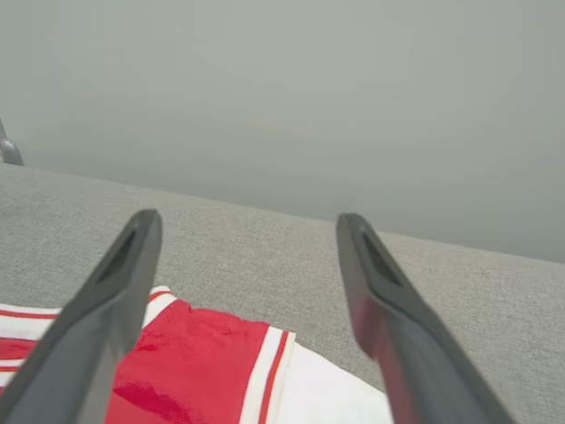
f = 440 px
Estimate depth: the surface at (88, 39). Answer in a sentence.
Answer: From where the picture was taken, the surface at (88, 39) is about 0.590 m away.
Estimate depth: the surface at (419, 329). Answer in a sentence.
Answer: From where the picture was taken, the surface at (419, 329) is about 0.079 m away.
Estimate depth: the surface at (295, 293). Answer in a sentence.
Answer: From where the picture was taken, the surface at (295, 293) is about 0.308 m away.
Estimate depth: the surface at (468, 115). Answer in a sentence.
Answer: From where the picture was taken, the surface at (468, 115) is about 0.486 m away.
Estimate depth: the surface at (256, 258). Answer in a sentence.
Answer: From where the picture was taken, the surface at (256, 258) is about 0.338 m away.
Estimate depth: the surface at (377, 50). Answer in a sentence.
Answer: From where the picture was taken, the surface at (377, 50) is about 0.476 m away.
